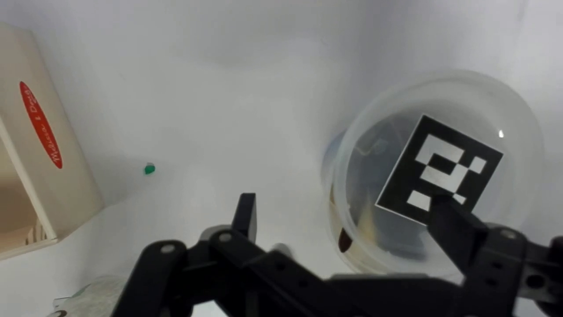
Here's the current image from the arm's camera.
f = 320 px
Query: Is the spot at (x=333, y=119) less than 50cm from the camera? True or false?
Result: true
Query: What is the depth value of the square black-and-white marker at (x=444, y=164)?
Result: 18.1cm
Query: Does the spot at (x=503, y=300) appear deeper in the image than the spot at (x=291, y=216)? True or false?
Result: false
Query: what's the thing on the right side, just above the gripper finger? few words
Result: round translucent container with a fiducial tag
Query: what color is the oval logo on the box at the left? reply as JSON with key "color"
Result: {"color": "red"}
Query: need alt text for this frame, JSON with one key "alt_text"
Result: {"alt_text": "Wrist camera view of a black gripper over a white surface, with a clear round container bearing a black-and-white tag on the right and a pale box with a red oval logo on the left"}
